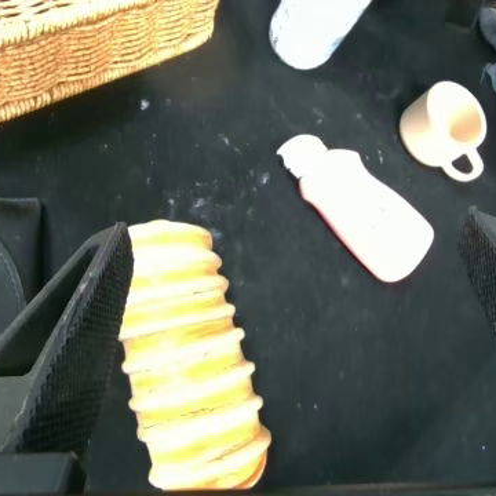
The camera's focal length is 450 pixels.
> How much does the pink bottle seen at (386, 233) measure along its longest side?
Approximately 11.6 cm.
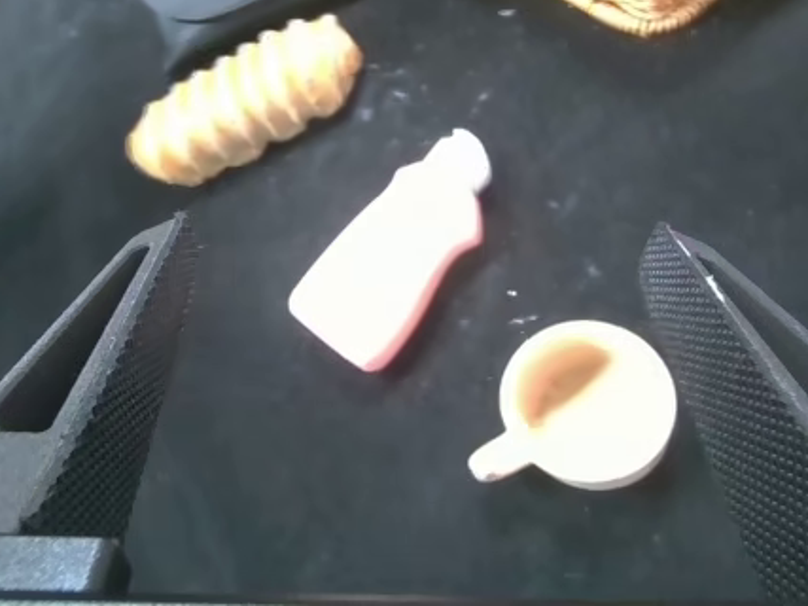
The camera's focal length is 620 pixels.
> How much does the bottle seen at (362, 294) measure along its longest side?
Approximately 11.5 cm.
